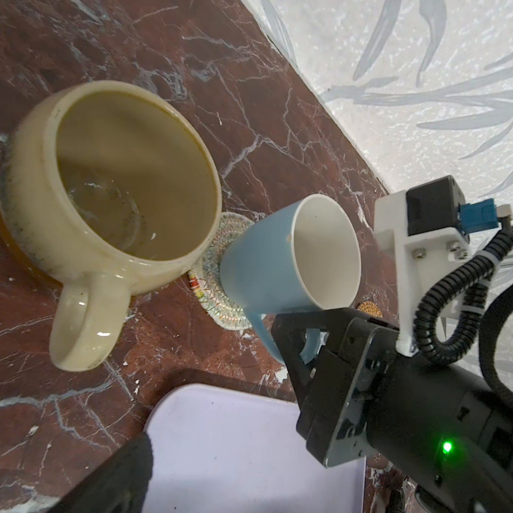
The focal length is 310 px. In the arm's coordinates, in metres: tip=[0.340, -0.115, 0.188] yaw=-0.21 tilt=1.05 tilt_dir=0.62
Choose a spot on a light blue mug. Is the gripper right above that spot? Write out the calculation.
Light blue mug: pixel (291, 265)
Spot straight below the gripper: (89, 404)
Error right in the picture ≈ 0.068 m
Error up in the picture ≈ 0.081 m
Picture right, in the arm's axes = (cos(yaw), sin(yaw)) = (cos(-0.21), sin(-0.21)) = (0.978, -0.208)
Picture up, in the arm's axes = (-sin(yaw), cos(yaw)) = (0.208, 0.978)
Move = error right × picture right + error up × picture up = 0.068 × (0.978, -0.208) + 0.081 × (0.208, 0.978) = (0.083, 0.065) m
Goal = tip + move = (0.340, -0.115) + (0.083, 0.065) = (0.423, -0.050) m
Length of the move = √(0.083² + 0.065²) = 0.105 m
Lined up (within 0.02 m)? 0.105 ≥ 0.02, so no
